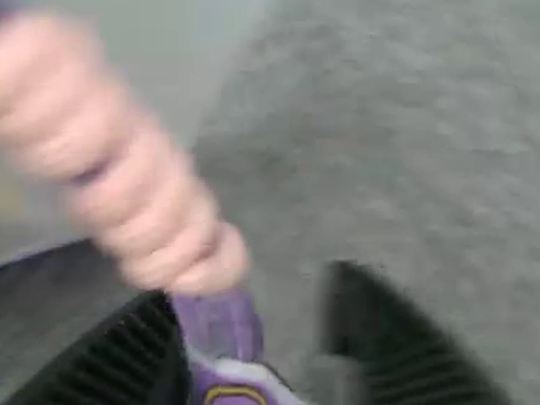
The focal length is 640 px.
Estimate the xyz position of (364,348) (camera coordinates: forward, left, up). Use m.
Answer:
(0.101, -0.015, -0.022)

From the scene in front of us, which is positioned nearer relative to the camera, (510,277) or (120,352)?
(120,352)

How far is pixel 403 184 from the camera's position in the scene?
331mm

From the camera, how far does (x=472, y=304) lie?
1.047ft

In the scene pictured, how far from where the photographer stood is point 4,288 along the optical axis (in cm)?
25.6

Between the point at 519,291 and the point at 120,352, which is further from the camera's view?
the point at 519,291

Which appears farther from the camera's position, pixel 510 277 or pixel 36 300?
pixel 510 277

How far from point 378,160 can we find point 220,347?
0.23m

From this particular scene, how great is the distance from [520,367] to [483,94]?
152mm

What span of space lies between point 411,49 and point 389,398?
1.002ft

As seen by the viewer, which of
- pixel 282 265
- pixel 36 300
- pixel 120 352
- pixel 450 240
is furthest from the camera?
pixel 450 240

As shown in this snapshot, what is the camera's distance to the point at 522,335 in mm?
321

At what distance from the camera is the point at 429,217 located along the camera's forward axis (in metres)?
0.33

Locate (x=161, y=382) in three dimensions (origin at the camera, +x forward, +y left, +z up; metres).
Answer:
(0.097, 0.016, -0.026)

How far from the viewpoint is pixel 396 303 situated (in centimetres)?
11.4

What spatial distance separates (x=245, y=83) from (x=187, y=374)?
0.761 feet

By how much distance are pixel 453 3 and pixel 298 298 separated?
0.22 m

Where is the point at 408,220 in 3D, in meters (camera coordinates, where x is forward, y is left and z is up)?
(0.324, -0.070, -0.009)

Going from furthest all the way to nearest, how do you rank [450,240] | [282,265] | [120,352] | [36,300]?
[450,240], [282,265], [36,300], [120,352]

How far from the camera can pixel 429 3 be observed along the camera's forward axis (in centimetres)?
38.3

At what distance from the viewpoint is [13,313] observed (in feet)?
0.83

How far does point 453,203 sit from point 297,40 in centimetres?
12.0

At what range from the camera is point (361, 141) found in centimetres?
33.2
